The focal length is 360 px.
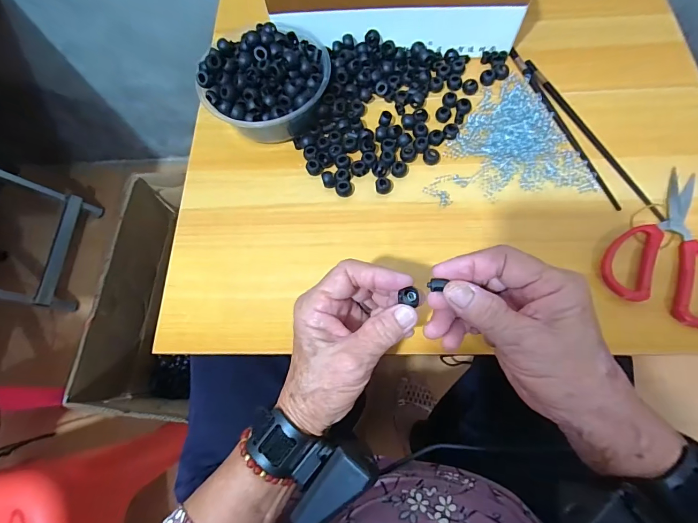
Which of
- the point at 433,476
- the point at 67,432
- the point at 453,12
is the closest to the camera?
the point at 433,476

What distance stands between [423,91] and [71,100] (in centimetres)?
79.2

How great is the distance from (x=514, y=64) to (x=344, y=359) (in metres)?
0.417

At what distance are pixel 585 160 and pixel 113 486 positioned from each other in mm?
787

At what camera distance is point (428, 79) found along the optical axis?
43.1cm

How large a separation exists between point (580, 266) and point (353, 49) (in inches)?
13.78

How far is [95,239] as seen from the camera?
992 mm

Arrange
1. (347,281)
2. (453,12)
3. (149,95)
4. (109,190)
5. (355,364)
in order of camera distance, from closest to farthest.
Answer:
(355,364)
(347,281)
(453,12)
(149,95)
(109,190)

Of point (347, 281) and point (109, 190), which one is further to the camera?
point (109, 190)

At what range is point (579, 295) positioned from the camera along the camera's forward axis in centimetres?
22.1

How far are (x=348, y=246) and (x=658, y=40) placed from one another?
465 millimetres

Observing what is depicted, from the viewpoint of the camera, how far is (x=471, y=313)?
23.7 centimetres

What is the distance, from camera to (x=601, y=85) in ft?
1.417

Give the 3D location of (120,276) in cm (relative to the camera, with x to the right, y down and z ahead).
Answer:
(-42.2, 2.7, 66.8)

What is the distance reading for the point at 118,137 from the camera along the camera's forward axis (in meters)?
0.935

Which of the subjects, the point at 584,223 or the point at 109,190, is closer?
the point at 584,223

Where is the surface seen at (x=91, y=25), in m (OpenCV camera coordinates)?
(-0.466, -0.426, 0.653)

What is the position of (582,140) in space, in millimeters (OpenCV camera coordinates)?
(257, -133, 397)

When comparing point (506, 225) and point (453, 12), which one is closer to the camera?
point (506, 225)

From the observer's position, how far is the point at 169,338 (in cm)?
35.1

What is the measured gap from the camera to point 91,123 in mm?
854

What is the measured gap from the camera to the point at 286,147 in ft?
1.389

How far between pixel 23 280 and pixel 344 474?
111.7 cm
